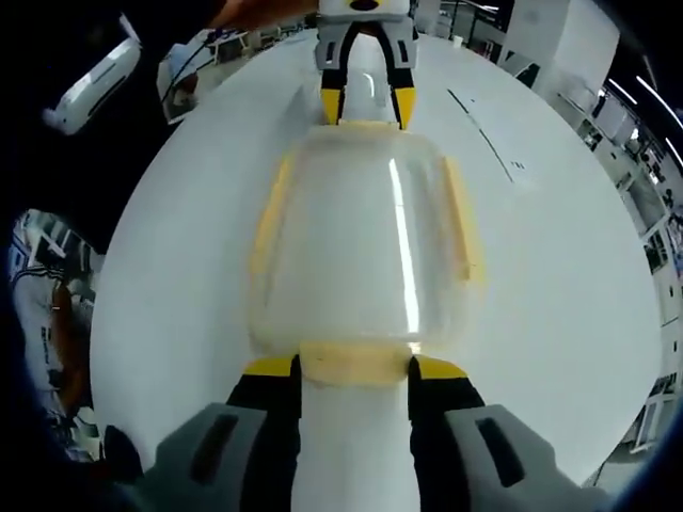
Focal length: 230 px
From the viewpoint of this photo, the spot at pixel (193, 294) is 15.9 centimetres away.
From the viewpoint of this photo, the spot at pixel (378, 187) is 19.3 centimetres away.
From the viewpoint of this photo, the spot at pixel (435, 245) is 16.9 centimetres away.
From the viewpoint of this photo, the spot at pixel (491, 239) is 18.6 centimetres away.
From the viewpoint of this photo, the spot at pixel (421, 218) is 18.0 centimetres away.
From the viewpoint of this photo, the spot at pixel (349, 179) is 19.6 centimetres away.
